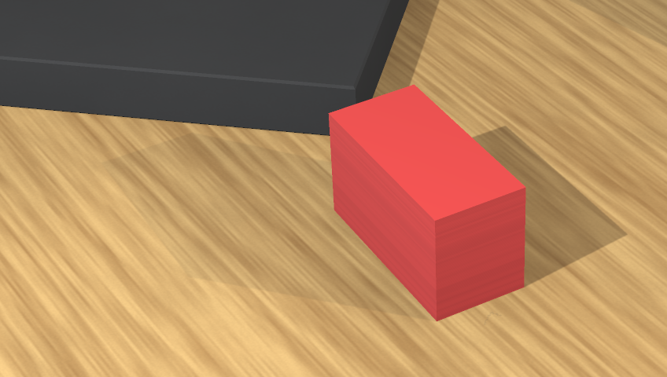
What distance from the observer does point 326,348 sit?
0.532 meters

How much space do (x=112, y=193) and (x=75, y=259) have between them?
35 mm

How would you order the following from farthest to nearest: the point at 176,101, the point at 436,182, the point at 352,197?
the point at 176,101
the point at 352,197
the point at 436,182

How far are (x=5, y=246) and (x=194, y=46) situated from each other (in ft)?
0.327

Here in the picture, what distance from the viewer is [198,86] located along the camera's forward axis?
2.025ft

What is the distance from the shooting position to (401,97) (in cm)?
56.8

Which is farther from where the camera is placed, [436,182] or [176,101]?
[176,101]

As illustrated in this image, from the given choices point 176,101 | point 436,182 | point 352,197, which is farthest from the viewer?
point 176,101

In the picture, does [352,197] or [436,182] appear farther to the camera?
[352,197]

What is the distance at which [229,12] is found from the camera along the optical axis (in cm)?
64.5

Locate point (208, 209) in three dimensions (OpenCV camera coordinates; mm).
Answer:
(-39, 7, 588)

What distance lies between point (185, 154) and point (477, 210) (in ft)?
0.420

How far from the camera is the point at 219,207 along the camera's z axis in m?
0.589

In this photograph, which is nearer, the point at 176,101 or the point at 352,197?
the point at 352,197

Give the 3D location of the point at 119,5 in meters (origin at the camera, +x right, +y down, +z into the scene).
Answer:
(-0.075, -0.064, 0.653)

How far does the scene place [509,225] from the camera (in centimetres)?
53.3

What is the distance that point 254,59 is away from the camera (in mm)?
620

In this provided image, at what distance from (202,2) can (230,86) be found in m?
0.050

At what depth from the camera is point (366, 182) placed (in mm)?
553

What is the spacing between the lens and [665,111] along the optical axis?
0.621 meters

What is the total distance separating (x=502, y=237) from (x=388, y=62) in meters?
0.136

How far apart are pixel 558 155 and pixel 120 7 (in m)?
0.164

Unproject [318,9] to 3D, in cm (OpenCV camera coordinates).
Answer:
(-0.5, -6.2, 64.5)
